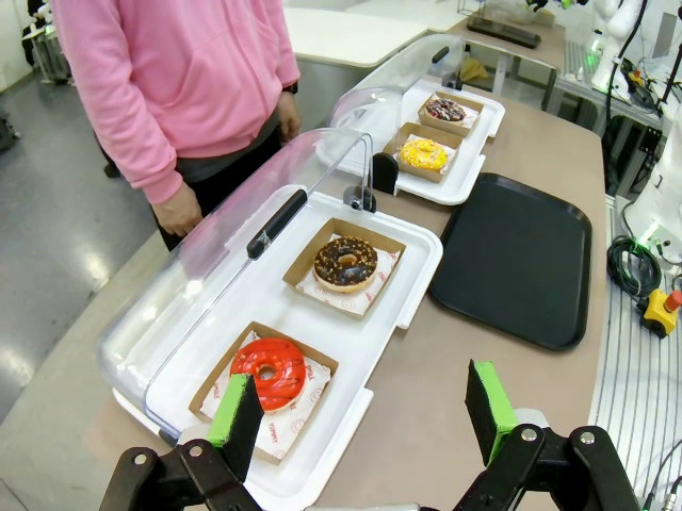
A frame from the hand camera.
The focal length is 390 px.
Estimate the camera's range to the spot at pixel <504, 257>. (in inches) 23.6 inches
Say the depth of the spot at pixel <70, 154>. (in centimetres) 229.1 centimetres
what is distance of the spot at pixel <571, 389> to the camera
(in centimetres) 44.8 centimetres
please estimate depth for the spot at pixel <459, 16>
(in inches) 62.4 inches
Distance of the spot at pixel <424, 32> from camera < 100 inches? yes
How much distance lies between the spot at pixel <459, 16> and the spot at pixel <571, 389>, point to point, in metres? 1.819 metres
